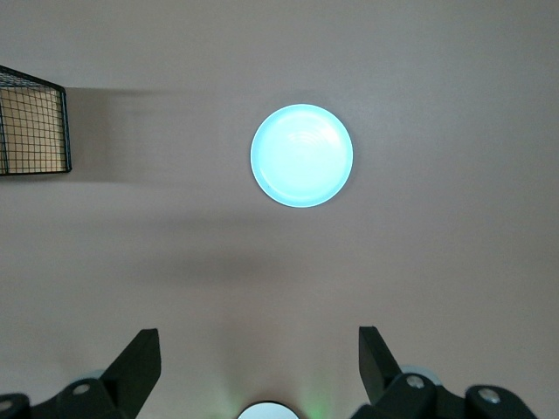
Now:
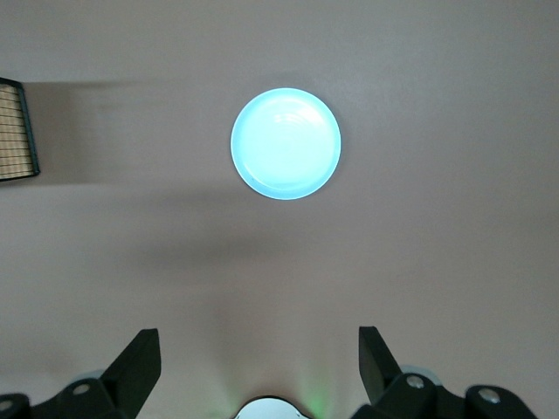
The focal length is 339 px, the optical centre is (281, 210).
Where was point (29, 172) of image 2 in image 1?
[62, 168]
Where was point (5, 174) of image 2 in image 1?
[42, 167]
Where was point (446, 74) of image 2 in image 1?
[453, 100]
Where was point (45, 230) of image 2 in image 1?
[70, 223]
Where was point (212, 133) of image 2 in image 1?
[233, 142]
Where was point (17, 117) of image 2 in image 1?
[58, 118]
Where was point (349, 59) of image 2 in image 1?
[364, 82]
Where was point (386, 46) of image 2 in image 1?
[398, 72]
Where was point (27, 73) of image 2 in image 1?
[71, 79]
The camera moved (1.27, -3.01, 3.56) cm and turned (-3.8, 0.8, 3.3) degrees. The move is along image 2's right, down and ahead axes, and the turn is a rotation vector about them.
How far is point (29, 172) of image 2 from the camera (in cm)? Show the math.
In image 1: (62, 168)
Lens distortion: small
Without the rotation = (62, 168) rotated by (3.8, -0.8, -3.3) degrees = (50, 158)
Shift in x = 50 − 29 = 21 px
Pixels from centre = 50 − 281 = -231 px
Depth = (focal length × move right − pixels from centre × move ahead) / shift = (339 × 1.27 − (-231) × 3.56) / 21 = (430.53 − (-822.36)) / 21 = 1252.89 / 21 = 59.7 cm
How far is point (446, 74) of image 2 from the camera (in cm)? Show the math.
In image 1: (453, 100)
Lens distortion: small
Without the rotation = (453, 100) rotated by (3.8, -0.8, -3.3) degrees = (444, 66)
Shift in y = 66 − 74 = -8 px, too small to triangulate
Depth ≈ 55.1 cm
